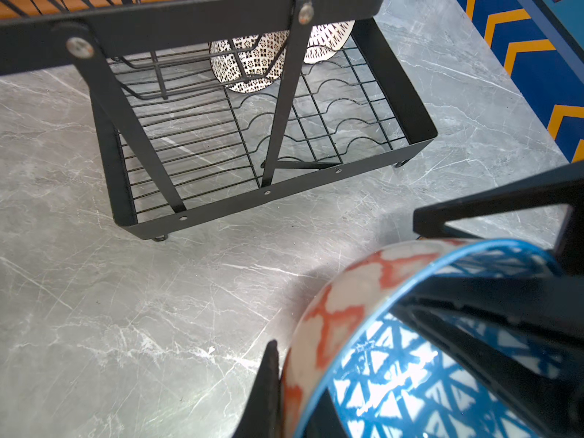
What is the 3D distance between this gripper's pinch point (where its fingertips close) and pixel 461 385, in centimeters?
8.4

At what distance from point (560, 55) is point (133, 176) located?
817mm

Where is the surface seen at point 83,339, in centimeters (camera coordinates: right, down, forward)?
(-22.3, 12.0, 26.2)

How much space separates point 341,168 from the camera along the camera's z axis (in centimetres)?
30.5

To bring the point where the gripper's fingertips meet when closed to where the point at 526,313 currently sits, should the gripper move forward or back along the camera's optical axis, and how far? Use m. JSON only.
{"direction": "back", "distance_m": 0.026}

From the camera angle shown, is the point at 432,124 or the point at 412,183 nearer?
the point at 432,124

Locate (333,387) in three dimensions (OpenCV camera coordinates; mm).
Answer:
(19, 71, 112)

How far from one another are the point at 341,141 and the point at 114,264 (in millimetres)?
344

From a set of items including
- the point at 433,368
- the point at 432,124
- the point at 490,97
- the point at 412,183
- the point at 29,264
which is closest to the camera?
the point at 433,368

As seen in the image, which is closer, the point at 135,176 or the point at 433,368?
the point at 433,368

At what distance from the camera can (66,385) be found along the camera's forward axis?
9.81 inches

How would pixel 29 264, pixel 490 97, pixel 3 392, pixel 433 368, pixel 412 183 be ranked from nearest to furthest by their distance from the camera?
pixel 433 368 < pixel 3 392 < pixel 29 264 < pixel 412 183 < pixel 490 97

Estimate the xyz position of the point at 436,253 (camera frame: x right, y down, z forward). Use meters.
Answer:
(0.042, 0.009, 0.072)

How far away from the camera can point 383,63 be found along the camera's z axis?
395 mm

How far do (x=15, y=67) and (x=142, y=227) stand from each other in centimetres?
17.6

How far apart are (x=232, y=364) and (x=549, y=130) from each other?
76.9 cm

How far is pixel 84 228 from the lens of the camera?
0.957 ft

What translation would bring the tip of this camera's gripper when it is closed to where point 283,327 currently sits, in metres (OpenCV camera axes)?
(-0.011, 0.075, 0.206)

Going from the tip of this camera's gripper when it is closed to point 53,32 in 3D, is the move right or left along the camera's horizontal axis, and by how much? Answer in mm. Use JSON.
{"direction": "left", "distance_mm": 83}

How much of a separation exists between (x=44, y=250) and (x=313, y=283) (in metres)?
0.316

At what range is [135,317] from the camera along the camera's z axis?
0.907 ft

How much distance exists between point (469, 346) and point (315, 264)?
0.238 m

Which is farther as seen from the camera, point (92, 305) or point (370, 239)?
point (370, 239)

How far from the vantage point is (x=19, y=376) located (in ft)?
0.802

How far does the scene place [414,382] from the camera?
12.0 cm

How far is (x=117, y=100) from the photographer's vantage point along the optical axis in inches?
4.52

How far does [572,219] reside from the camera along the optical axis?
10.3cm
